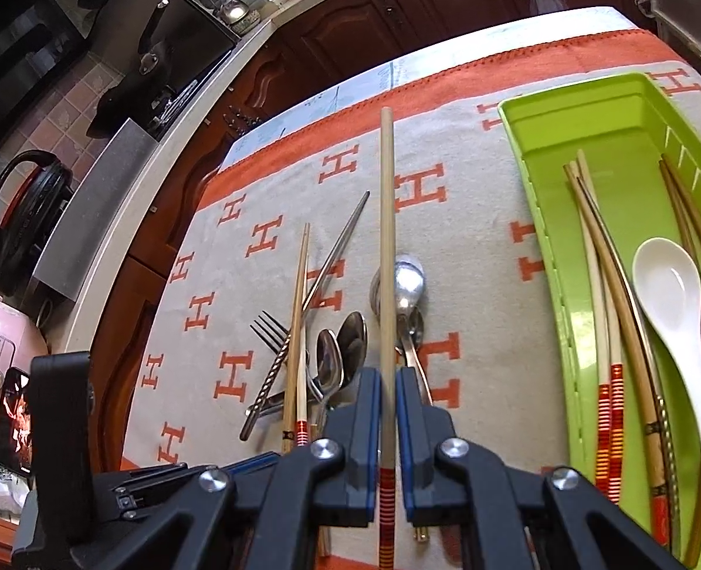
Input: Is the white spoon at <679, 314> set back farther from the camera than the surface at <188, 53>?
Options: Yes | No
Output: No
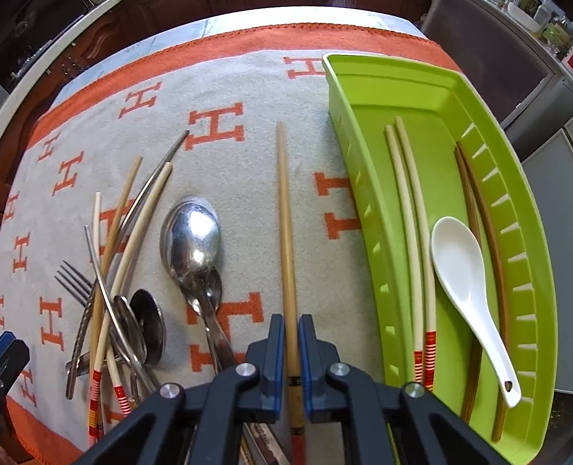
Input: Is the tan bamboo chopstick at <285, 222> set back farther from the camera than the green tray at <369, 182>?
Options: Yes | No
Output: Yes
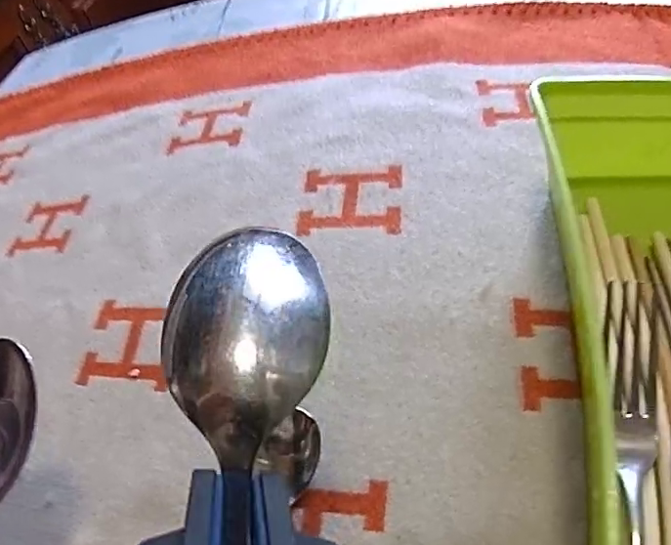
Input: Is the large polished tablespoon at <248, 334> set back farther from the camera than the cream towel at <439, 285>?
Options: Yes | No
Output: No
